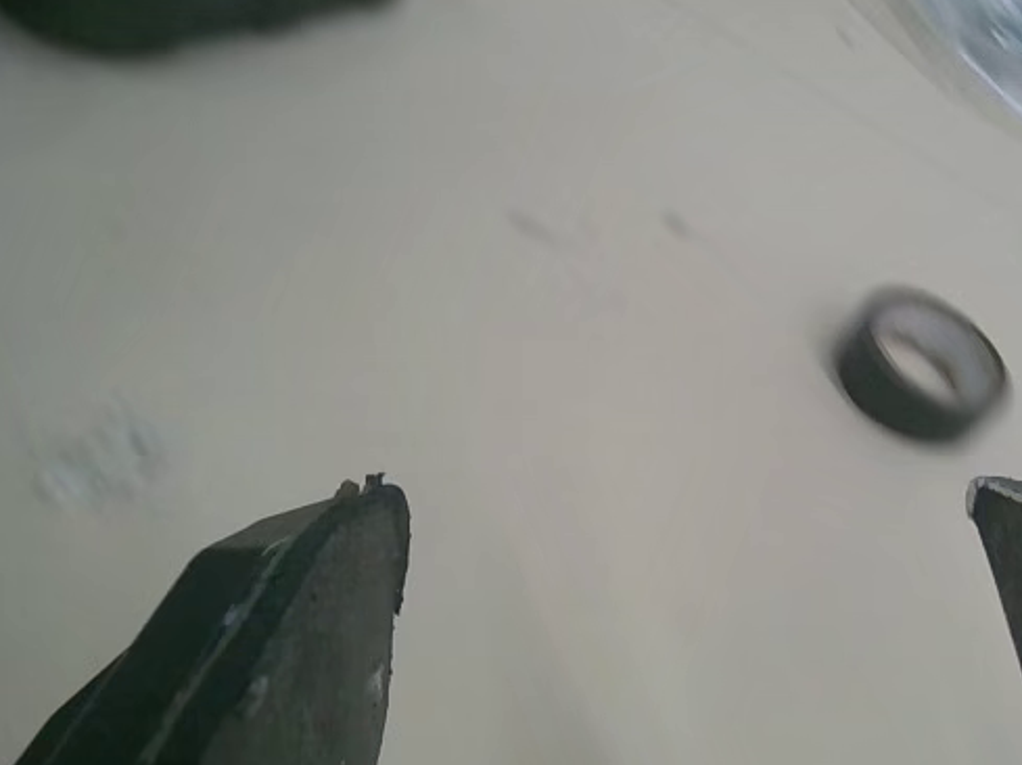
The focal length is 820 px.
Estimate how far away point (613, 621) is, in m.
0.166
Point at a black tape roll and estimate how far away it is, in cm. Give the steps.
Position in the image: (920, 371)
Endpoints: (856, 327), (989, 413)
Apparent size = √((989 − 856)² + (413 − 327)²) = 158 px
Actual size ≈ 4.7 cm
Depth = focal length × actual size ÷ apparent size = 820 × 4.7 ÷ 158 = 24.4 cm
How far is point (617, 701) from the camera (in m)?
0.154
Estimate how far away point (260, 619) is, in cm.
6.3
